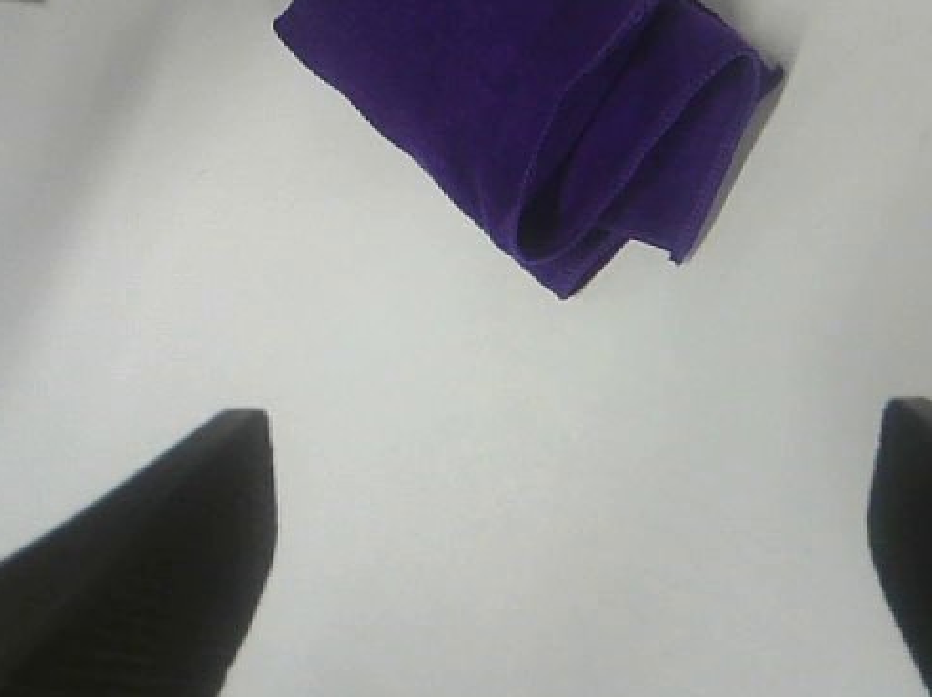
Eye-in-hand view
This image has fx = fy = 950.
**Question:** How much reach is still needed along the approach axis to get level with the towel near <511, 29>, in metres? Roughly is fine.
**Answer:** approx. 0.25 m

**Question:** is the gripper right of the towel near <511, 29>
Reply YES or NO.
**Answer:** YES

